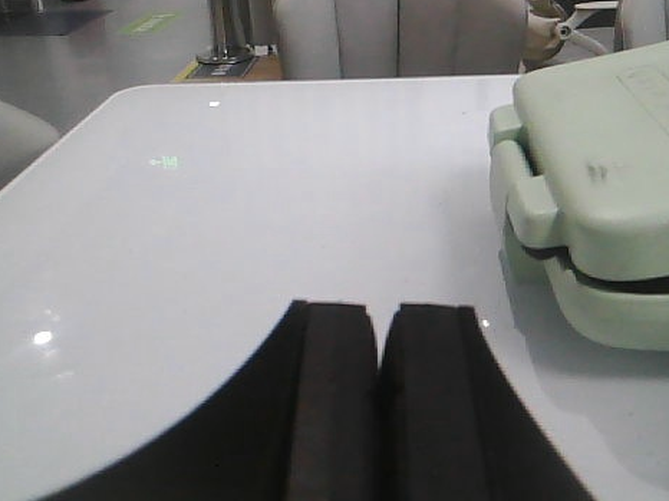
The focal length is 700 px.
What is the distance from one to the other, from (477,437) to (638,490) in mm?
274

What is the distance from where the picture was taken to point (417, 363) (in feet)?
0.321

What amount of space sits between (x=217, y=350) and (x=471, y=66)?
1078mm

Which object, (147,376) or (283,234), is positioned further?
(283,234)

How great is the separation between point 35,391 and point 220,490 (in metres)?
0.373

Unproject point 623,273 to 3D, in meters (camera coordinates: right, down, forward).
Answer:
(0.138, 0.011, 0.332)

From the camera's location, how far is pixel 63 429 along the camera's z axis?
380 millimetres

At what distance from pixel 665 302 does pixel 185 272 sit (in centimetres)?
31.6

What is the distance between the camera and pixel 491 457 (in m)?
0.080

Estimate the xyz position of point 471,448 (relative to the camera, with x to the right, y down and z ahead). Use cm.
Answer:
(1.6, 2.2, 8.1)

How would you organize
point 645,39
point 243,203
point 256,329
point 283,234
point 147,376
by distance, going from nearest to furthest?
point 147,376 → point 256,329 → point 283,234 → point 243,203 → point 645,39

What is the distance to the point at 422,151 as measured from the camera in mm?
679

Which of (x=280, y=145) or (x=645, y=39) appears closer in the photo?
(x=280, y=145)

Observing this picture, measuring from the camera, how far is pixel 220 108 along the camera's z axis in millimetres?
833

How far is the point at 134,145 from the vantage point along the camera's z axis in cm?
73.7

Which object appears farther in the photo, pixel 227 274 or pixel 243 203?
pixel 243 203

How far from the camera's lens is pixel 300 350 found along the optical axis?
10.2cm

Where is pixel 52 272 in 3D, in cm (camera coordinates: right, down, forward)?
(-19.9, 1.4, 52.1)

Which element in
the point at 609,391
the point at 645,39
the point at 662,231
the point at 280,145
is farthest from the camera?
the point at 645,39

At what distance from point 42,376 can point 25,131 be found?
1.341 ft

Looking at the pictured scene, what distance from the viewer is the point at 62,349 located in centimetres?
43.9

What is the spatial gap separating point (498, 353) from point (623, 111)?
0.167 m

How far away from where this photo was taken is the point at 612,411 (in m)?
0.357
